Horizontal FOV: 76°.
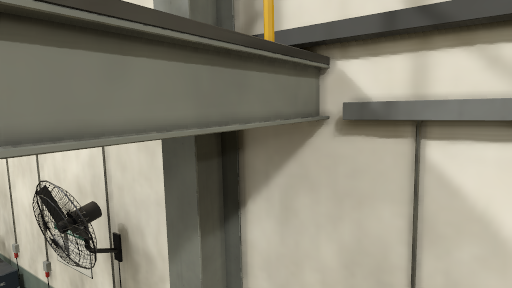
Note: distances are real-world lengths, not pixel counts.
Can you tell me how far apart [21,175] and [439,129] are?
14.591ft

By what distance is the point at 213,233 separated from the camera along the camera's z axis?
1987mm

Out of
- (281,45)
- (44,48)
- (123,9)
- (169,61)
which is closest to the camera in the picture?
(44,48)

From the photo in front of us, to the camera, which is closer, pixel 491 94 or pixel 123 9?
pixel 123 9

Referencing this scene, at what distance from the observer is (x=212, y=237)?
1.982 meters

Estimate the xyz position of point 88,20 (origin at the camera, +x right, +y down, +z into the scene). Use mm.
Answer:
(-320, -236, 624)

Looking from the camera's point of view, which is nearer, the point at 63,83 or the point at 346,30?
the point at 63,83

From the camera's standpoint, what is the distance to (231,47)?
3.184ft

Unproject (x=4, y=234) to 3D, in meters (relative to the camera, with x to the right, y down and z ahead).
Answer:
(-3.482, 1.253, 4.514)

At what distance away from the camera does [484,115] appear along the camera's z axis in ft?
3.843

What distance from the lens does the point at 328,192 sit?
1660 mm

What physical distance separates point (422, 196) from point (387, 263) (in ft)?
1.209

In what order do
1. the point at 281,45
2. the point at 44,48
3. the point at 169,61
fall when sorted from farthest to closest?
1. the point at 281,45
2. the point at 169,61
3. the point at 44,48

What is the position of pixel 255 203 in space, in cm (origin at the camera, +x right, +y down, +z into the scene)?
(-0.3, 35.4, 193.8)

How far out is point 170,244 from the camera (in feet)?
6.076

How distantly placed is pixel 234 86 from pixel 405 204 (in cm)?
94.7

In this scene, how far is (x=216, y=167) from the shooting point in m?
1.981

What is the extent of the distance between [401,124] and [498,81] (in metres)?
0.371

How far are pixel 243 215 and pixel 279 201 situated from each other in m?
0.289

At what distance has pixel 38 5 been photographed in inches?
21.73

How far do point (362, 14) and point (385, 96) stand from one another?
385 mm

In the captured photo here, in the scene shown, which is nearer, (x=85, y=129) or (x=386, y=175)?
(x=85, y=129)

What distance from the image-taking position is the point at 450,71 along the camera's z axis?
51.21 inches
